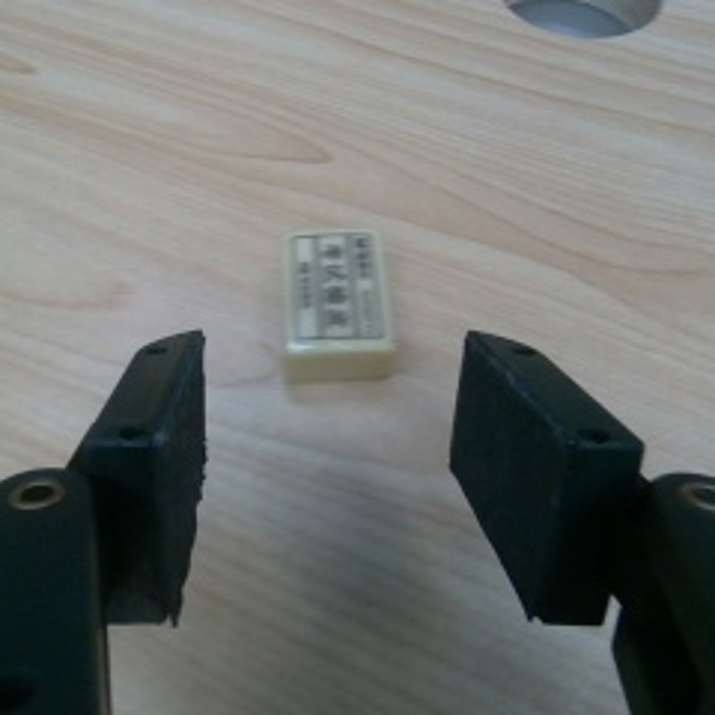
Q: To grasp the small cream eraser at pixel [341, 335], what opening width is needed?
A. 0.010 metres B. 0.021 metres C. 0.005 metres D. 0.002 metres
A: B
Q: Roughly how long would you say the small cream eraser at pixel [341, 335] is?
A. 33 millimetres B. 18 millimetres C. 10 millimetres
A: A
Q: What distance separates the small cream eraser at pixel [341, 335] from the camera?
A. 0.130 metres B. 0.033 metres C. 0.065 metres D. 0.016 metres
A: A
